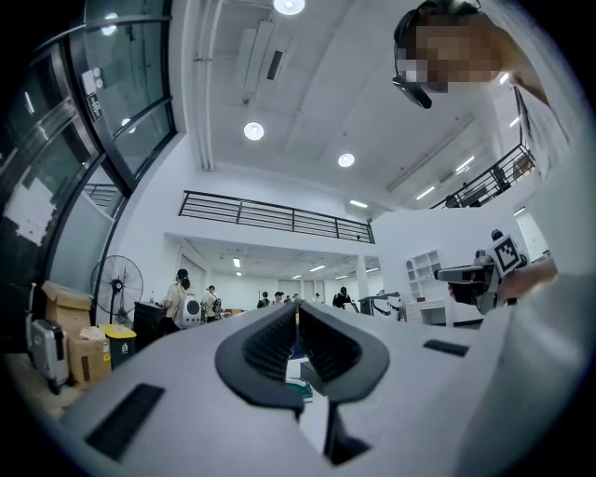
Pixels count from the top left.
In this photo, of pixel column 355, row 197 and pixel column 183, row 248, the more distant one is pixel column 355, row 197.
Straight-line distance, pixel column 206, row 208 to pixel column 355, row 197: seventeen feet.
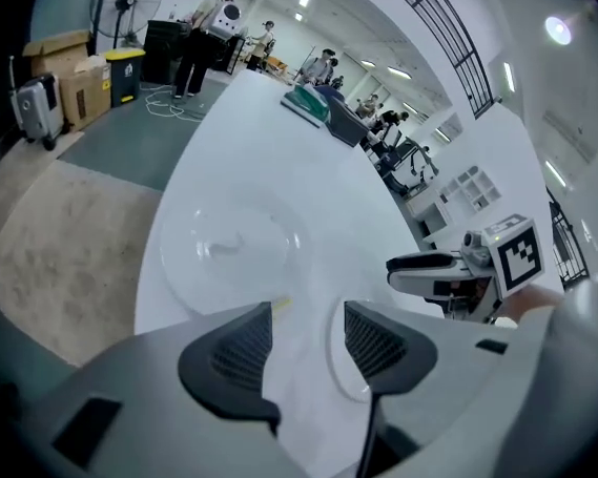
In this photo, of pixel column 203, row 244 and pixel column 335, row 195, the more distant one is pixel column 335, row 195.
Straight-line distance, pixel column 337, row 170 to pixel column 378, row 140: ten feet.
